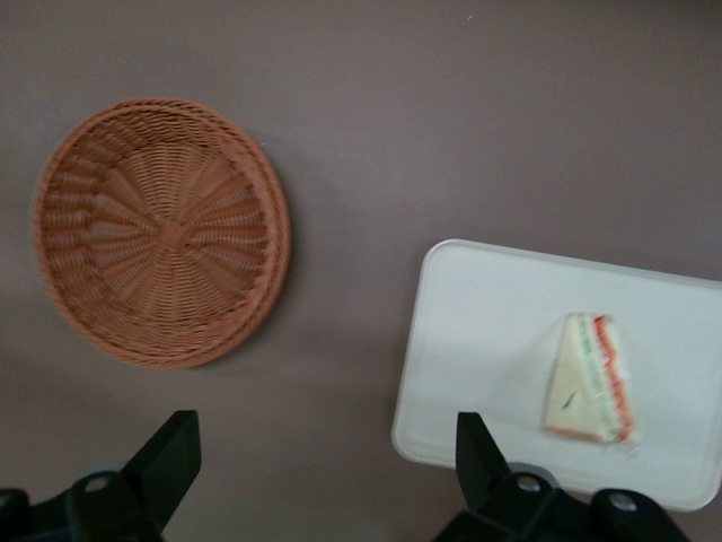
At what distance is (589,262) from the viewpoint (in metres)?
0.49

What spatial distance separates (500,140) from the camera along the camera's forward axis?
0.49 metres

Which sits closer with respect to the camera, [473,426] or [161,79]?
[473,426]

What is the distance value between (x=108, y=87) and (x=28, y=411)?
1.372ft

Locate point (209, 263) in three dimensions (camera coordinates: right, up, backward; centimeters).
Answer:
(-18.1, 1.6, -51.0)

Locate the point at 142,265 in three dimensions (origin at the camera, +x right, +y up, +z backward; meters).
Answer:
(-0.262, 0.013, -0.516)

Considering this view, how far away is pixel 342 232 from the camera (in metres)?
0.51

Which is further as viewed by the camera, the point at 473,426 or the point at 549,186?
the point at 549,186

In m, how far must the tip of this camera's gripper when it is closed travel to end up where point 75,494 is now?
0.08

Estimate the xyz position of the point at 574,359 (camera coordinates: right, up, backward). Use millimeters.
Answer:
(244, -96, -505)

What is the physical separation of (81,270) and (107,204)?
8.3 cm

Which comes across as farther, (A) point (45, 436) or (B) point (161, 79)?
(A) point (45, 436)

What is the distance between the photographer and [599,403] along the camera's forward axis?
0.51 meters

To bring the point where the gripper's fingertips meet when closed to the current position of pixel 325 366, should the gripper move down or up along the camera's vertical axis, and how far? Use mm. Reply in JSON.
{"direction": "down", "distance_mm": 55}

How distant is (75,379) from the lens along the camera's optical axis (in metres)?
0.55

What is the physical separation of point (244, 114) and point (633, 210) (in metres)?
0.46

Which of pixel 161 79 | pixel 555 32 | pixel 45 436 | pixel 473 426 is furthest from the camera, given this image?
pixel 45 436

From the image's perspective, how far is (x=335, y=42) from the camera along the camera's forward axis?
1.620ft

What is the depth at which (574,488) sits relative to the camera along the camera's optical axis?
51.6 centimetres

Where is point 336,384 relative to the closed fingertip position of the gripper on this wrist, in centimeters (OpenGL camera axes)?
(-2.1, -7.7, -36.4)

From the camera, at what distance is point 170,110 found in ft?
1.49

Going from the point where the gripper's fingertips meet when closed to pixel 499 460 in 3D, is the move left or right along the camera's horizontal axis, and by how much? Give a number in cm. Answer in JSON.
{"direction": "right", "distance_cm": 4.8}

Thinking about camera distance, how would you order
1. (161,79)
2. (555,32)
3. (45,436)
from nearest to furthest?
(555,32), (161,79), (45,436)

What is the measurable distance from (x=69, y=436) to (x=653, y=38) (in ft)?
2.74

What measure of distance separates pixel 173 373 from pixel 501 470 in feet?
1.67

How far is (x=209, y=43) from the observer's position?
1.649ft

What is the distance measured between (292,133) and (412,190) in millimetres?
153
